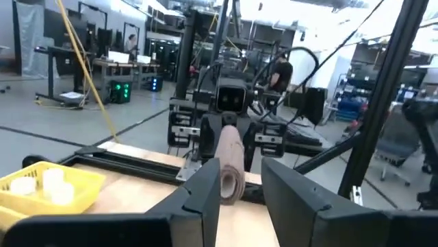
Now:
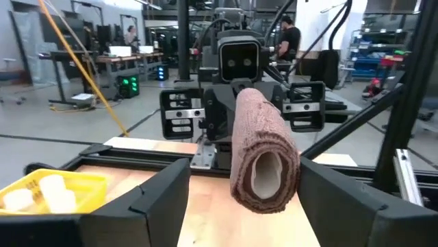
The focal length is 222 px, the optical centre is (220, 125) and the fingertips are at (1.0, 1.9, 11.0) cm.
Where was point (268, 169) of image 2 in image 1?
[230, 183]
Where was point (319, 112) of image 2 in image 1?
[281, 145]
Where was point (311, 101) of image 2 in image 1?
[278, 135]
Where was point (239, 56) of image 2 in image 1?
[231, 95]
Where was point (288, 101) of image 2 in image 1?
[261, 133]
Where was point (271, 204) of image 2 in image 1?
[227, 200]
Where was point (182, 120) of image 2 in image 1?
[183, 134]
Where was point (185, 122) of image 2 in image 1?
[184, 136]
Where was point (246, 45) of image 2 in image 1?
[236, 89]
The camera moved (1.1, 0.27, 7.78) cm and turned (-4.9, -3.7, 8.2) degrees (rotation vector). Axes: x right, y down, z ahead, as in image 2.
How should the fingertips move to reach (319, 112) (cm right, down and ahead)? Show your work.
Same point in image 1: (281, 145)
Lens distortion: small, but there's too little parallax to triangulate reliably
Estimated depth ≈ 24.5 cm
Right of the camera = (x - centre x) × depth / focal length = (319 - 220) × 24.5 / 222 = 10.9 cm
Down from the camera = (y - centre y) × depth / focal length = (112 - 125) × 24.5 / 222 = -1.4 cm
From the fingertips = (right, down, depth) - fingertips = (10.9, -1.4, 24.5) - (1.0, 1.9, 11.0) = (9.9, -3.3, 13.5) cm
Between the fingers? no
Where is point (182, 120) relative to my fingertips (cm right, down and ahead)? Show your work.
Same point in image 1: (183, 134)
Lens distortion: small
Without the rotation = (183, 134) rotated by (4.9, 3.7, -8.2) degrees = (198, 119)
Parallax in x = 198 - 182 = 16 px
Pixels from centre = 198 - 220 = -22 px
Depth = (focal length × move right - pixels from centre × move ahead) / parallax = (222 × 1.1 - (-22) × 7.78) / 16 = (244.2 - (-171.16)) / 16 = 415.36 / 16 = 26.0 cm
Right of the camera = (x - centre x) × depth / focal length = (182 - 220) × 26.0 / 222 = -4.5 cm
Down from the camera = (y - centre y) × depth / focal length = (120 - 125) × 26.0 / 222 = -0.6 cm
From the fingertips = (right, down, depth) - fingertips = (-4.5, -0.6, 26.0) - (1.0, 1.9, 11.0) = (-5.5, -2.5, 15.0) cm
Between the fingers? no
